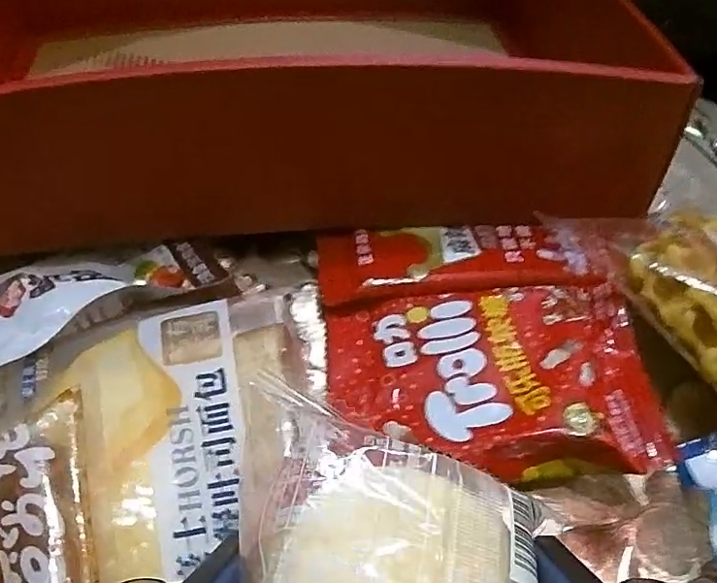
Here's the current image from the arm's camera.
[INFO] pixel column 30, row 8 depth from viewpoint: 33.4 centimeters
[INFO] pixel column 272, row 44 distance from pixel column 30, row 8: 13.2 centimeters
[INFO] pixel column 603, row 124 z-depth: 22.8 centimeters
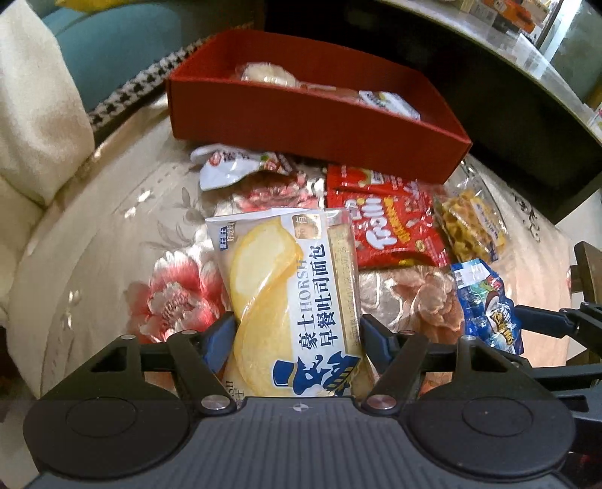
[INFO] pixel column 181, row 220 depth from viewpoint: 21.6 centimeters
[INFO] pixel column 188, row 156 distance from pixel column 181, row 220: 7.5 centimeters
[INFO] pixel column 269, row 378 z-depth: 12.6 centimeters
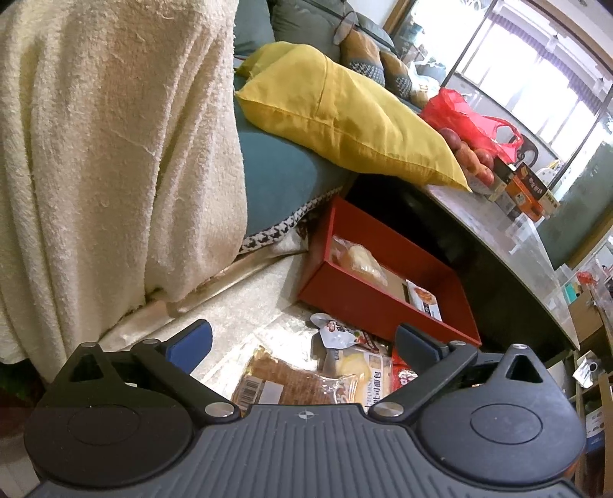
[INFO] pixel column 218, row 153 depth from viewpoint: 22.6 centimeters
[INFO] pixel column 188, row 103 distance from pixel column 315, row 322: 26.6 centimeters
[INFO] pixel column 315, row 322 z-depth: 33.2 centimeters
